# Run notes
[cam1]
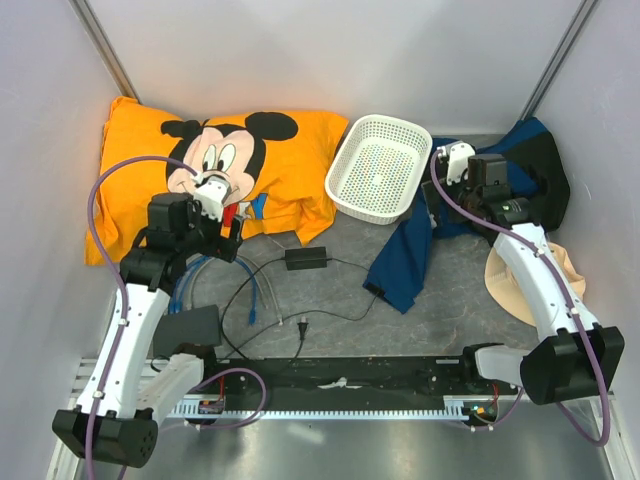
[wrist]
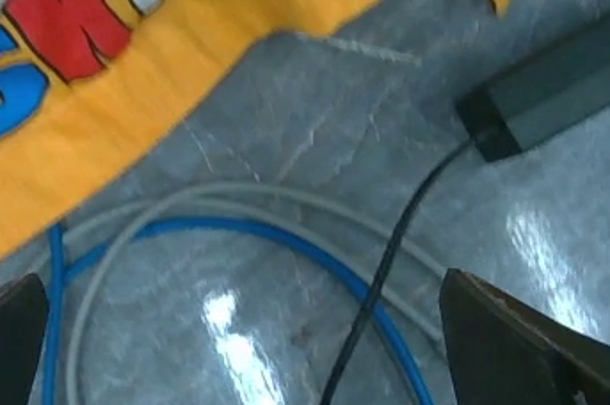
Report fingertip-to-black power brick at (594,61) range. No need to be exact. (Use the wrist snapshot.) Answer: 23 cm.
